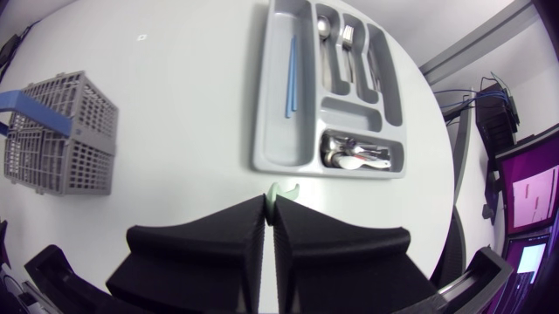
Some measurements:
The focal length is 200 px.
For the drawer organizer @ (272, 139) versus the surface at (431, 109), the deeper object is the surface at (431, 109).
From where the picture was taken, the spoons @ (355, 160) is about 300 millimeters away.
From the viewpoint of this photo, the surface at (164, 65) is 288 millimeters away.
Taking depth into account, the drawer organizer @ (272, 139) and the surface at (121, 62) are 321 millimeters apart.
The surface at (303, 71) has a depth from the camera of 332 millimeters.
Taking depth into account, the surface at (303, 71) and the spoons @ (355, 160) are 179 millimeters apart.
When the surface at (131, 119) and the surface at (197, 70) are compared by camera distance, the farther is the surface at (197, 70).
The camera sees the surface at (121, 62) at a depth of 270 millimeters.
